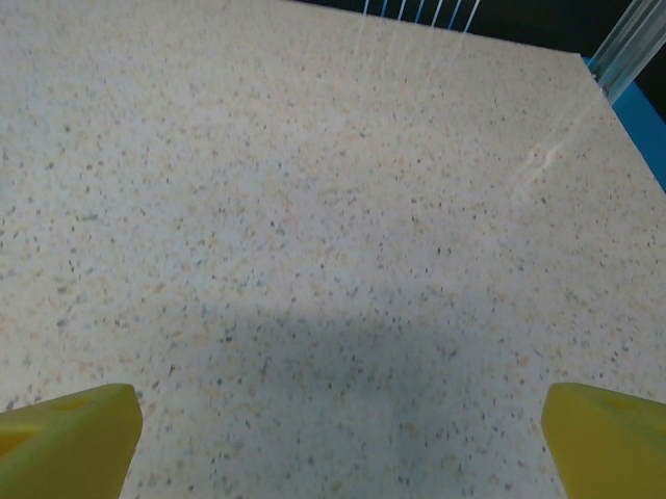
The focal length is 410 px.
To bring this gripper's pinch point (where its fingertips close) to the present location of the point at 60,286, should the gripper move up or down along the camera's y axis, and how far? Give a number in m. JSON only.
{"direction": "up", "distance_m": 0.019}

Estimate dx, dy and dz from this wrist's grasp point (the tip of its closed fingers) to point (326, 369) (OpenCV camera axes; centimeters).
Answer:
(-0.5, 2.0, 10.0)

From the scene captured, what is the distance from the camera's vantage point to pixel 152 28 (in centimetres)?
32.6

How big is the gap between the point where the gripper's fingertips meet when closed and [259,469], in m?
0.094

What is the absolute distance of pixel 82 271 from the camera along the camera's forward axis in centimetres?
19.9

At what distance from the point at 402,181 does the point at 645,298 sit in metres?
0.169

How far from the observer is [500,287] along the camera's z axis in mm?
237

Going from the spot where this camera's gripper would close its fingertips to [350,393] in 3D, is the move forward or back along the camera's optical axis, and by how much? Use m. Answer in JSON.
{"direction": "forward", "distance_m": 0.095}

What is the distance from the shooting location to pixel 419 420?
7.35 inches

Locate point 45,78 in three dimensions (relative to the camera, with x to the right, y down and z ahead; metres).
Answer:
(-0.195, -0.118, 0.272)

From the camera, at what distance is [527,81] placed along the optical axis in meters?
0.381

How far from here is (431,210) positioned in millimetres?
263

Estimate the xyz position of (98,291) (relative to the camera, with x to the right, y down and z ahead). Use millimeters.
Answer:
(-114, 18, 195)

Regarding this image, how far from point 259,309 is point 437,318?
94 mm

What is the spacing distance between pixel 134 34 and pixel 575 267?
0.364 metres

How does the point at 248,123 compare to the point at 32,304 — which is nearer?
the point at 32,304

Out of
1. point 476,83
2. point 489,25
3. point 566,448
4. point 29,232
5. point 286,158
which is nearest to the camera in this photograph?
point 566,448

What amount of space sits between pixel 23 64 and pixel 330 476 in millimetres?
325

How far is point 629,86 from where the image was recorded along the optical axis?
0.435 m

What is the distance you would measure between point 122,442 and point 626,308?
0.898ft

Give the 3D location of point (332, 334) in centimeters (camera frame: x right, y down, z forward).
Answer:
(-0.1, 4.0, 20.3)

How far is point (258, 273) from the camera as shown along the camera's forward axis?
21.6 centimetres

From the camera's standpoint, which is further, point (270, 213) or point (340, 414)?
point (270, 213)

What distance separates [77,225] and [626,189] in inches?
14.83

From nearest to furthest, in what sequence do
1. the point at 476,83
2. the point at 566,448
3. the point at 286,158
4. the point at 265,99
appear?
1. the point at 566,448
2. the point at 286,158
3. the point at 265,99
4. the point at 476,83

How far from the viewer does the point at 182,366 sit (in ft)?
0.598
